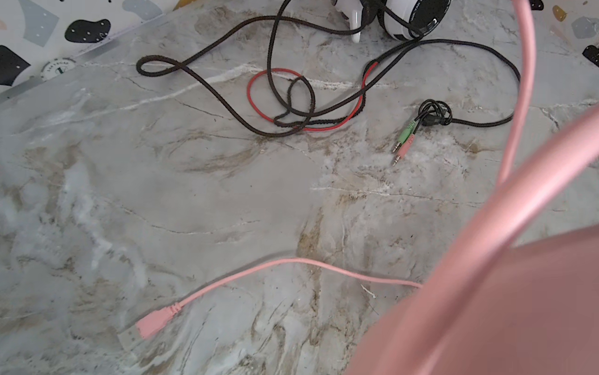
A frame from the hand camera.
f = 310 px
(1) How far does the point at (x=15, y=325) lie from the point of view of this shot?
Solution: Roughly 292 millimeters
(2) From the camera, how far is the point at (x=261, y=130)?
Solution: Roughly 376 millimeters
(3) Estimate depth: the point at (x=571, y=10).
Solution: Roughly 482 millimeters
